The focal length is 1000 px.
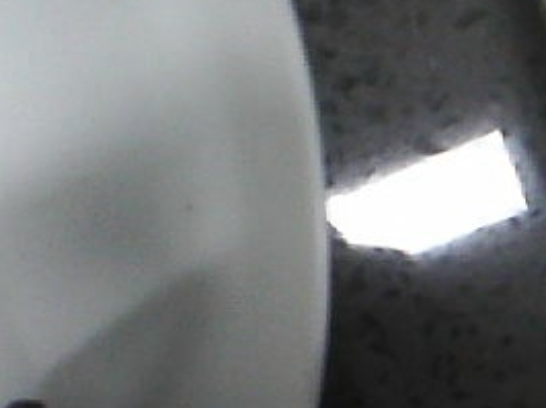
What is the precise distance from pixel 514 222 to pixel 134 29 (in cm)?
4.8

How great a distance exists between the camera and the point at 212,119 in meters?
0.11

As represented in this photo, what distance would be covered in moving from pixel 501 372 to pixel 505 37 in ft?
0.13

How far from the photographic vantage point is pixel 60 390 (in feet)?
0.38

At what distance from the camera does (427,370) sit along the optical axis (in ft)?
0.39

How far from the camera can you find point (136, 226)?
0.11m

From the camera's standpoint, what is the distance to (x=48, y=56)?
0.365ft

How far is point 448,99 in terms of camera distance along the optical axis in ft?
0.38

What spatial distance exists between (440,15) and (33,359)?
6.0 cm

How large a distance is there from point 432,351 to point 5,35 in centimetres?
6.1

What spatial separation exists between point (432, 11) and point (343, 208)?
0.078 feet

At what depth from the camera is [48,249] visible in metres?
0.11

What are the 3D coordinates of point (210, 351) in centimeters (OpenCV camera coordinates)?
(-0.7, 1.7, 11.2)

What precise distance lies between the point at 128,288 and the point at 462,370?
0.04 meters

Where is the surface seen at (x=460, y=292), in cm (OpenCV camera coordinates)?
(2.2, 1.0, 11.8)

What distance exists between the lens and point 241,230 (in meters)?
0.11

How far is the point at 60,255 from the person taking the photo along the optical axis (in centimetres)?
11.4

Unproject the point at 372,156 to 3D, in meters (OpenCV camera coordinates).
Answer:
(0.011, -0.005, 0.116)
